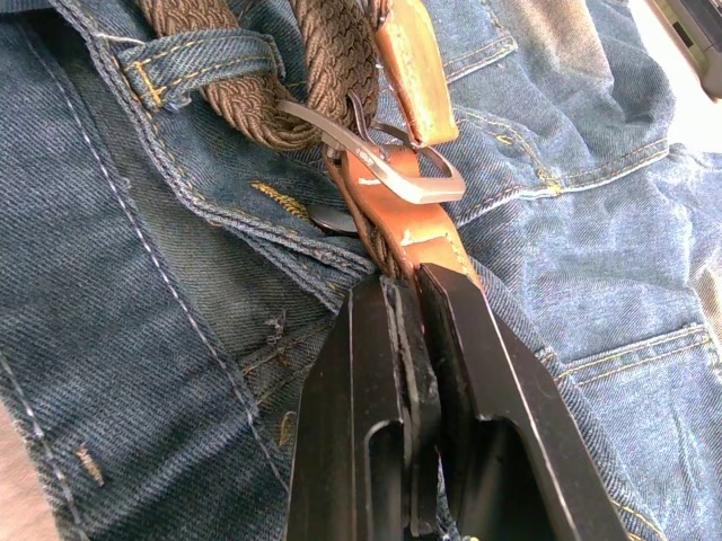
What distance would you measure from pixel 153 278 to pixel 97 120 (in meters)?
0.042

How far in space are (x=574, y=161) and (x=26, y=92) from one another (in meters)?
0.208

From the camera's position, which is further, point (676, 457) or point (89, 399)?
point (676, 457)

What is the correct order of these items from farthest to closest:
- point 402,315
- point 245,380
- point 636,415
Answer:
point 636,415
point 245,380
point 402,315

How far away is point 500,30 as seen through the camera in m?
0.234

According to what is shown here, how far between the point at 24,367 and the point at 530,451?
87mm

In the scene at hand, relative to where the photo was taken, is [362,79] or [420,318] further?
[362,79]

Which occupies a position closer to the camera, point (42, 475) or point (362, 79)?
point (42, 475)

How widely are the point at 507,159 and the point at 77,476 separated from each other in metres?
0.167

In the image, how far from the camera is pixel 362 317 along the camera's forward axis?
7.2 centimetres

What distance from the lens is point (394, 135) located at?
4.39 inches

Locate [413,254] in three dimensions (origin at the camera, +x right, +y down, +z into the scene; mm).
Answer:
(11, -2, 95)

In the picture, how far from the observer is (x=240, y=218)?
4.00 inches

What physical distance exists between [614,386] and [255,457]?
148 mm

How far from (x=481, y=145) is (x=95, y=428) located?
0.148 meters

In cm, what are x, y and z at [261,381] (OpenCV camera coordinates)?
(-2.2, 2.6, 9.8)

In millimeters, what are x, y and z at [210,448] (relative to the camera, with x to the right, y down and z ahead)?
(-30, 37, 88)

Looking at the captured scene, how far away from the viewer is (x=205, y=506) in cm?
8.3

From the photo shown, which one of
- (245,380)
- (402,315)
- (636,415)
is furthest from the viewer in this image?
(636,415)

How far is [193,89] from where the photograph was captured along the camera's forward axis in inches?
4.06

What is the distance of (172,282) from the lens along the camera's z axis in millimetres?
99

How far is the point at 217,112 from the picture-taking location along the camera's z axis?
106 millimetres

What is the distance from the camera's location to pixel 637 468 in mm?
168
